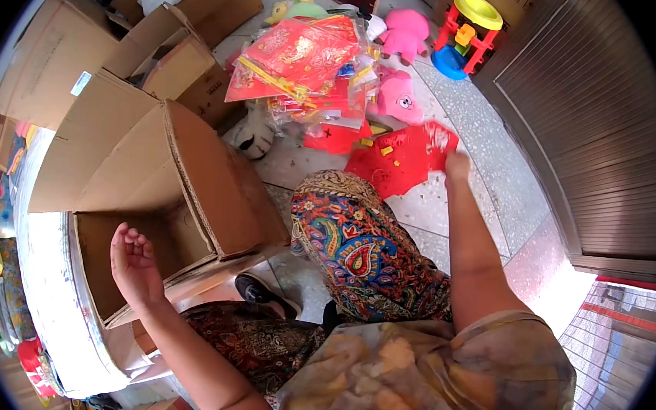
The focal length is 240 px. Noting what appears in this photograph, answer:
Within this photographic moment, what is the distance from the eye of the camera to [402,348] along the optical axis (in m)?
0.203

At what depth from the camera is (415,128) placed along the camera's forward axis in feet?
2.177

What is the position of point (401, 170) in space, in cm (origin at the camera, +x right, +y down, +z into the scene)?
(21.9, -10.3, 67.1)

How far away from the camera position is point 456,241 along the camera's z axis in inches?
13.39

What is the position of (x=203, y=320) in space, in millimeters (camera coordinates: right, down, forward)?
(-201, 184, 309)

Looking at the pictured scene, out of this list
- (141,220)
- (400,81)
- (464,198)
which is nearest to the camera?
(464,198)

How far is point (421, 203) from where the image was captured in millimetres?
695

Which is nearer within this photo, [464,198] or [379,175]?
[464,198]

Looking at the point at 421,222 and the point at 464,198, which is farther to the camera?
the point at 421,222

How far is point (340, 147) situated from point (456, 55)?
2.163 feet

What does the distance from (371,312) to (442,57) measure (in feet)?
3.052

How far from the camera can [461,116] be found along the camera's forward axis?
71.4 centimetres

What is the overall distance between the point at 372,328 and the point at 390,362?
85mm

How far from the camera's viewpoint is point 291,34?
0.459 m

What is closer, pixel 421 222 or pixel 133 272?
pixel 133 272

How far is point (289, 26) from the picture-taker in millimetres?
468

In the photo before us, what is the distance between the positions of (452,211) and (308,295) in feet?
1.610

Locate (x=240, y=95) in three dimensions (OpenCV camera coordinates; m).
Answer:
(-0.209, -0.264, 0.494)

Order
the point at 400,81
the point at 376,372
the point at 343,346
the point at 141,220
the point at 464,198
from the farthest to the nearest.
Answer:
the point at 141,220 > the point at 400,81 > the point at 464,198 > the point at 343,346 > the point at 376,372

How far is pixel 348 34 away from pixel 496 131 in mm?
654

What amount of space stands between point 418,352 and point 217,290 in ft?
2.289

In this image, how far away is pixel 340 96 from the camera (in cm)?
51.0

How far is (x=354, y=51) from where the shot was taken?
41.9cm
